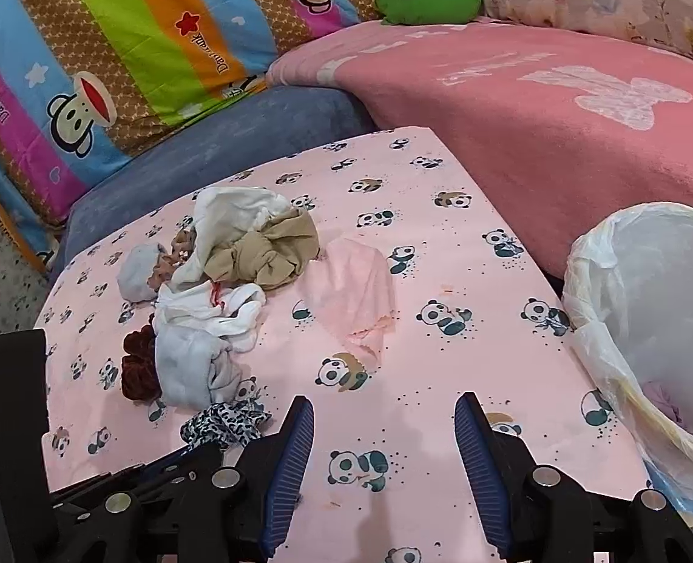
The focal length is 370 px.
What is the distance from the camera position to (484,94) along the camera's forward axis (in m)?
0.441

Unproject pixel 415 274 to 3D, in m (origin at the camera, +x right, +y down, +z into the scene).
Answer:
(0.053, -0.006, 0.284)

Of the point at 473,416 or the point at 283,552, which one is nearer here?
the point at 473,416

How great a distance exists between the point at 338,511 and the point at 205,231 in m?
0.229

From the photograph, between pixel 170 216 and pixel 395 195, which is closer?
pixel 395 195

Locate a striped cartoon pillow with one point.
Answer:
(108, 30)

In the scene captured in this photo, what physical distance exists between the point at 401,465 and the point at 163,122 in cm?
102.6

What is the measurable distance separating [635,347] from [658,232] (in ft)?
0.508

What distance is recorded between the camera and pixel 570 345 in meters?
0.202

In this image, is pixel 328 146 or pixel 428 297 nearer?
pixel 428 297

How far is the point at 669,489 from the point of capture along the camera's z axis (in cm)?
12.9

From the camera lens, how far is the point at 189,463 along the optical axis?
0.173m

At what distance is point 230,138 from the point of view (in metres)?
0.738

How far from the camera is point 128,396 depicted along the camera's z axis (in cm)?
25.9

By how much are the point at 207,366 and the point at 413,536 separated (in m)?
0.155

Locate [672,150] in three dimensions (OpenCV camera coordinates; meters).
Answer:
(0.328, -0.148, 0.263)

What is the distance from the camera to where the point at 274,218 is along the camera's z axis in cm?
31.1

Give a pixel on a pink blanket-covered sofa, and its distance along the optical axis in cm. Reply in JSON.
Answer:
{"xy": [594, 121], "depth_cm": 32.8}

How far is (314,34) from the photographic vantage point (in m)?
0.977
